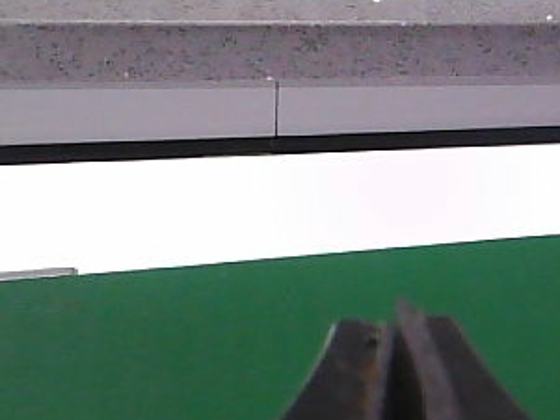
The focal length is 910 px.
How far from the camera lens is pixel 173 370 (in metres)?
0.355

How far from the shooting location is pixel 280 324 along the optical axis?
1.232 ft

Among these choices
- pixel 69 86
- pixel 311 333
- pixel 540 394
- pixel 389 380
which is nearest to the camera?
pixel 389 380

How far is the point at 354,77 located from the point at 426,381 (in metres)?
0.478

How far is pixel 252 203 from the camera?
21.78 inches

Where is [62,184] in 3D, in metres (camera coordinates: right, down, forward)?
(-0.129, -0.016, 0.566)

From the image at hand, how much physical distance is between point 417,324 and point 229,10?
0.458 metres

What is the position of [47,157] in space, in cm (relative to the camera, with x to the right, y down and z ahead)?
(-14.3, -3.4, 59.0)

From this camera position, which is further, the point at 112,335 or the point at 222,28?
the point at 222,28

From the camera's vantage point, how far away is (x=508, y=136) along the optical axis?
615 millimetres

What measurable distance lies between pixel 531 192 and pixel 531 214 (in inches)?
0.91

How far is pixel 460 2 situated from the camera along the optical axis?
56.7cm

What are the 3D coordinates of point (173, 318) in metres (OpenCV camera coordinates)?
(-0.042, 0.044, 0.378)

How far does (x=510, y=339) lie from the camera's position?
36.5 centimetres

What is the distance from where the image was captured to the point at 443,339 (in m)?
0.108

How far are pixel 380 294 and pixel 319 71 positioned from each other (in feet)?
0.688

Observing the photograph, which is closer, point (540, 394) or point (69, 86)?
point (540, 394)

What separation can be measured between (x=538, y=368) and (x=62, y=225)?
0.293m

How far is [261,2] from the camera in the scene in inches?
21.97

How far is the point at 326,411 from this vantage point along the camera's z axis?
9.1 centimetres

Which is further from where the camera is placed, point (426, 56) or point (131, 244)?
point (426, 56)

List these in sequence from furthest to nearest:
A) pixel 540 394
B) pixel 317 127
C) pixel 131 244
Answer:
1. pixel 317 127
2. pixel 131 244
3. pixel 540 394

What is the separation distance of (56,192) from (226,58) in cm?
12.7
